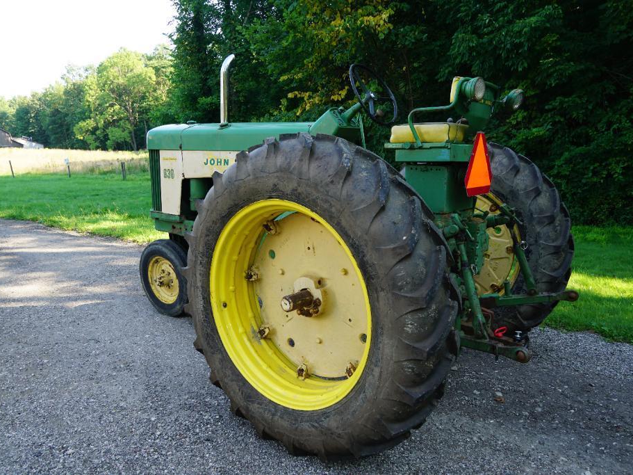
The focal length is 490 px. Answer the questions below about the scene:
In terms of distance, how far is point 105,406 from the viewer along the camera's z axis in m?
2.77

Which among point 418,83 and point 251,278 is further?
point 418,83

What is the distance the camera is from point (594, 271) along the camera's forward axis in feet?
18.8

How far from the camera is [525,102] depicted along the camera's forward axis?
9.30 metres

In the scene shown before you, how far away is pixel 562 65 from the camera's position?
814cm

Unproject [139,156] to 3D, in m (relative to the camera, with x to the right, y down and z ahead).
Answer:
(-13.57, -6.23, 37.81)

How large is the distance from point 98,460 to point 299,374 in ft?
3.30

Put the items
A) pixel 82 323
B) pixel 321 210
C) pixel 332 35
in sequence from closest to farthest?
pixel 321 210, pixel 82 323, pixel 332 35

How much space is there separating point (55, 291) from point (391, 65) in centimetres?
841

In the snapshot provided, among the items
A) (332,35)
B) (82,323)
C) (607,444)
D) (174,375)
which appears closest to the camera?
(607,444)

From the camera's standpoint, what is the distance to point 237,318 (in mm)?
2596

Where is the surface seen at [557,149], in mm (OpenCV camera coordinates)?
(4378, -1589, 8961)

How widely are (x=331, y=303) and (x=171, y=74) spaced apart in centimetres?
1937

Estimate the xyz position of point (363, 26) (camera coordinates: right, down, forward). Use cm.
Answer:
(94, -418, 981)

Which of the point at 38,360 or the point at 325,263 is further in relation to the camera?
the point at 38,360

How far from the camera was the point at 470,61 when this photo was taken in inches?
357

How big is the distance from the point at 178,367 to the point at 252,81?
564 inches

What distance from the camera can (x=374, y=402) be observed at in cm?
191

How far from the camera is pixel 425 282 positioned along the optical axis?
5.97ft

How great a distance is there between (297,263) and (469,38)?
769cm

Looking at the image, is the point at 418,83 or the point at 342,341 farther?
the point at 418,83

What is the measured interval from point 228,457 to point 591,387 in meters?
2.18

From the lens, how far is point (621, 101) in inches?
330
